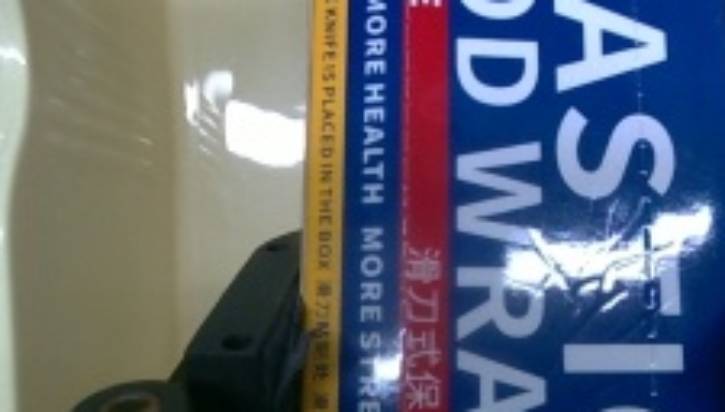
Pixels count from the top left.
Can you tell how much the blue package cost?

No, I can't tell its price from this photo.

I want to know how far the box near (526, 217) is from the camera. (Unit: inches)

3.4

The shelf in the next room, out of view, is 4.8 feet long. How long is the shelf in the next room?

4.8 feet

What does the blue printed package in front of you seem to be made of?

Glossy printed cardboard, it seems

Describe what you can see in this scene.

A shiny blue package with red and yellow stripes fills the right side of the view, with large white lettering running sideways. A black part, likely from the gripper, shows at the lower left. Behind them is a glossy cream-coloured surface with bright reflections.

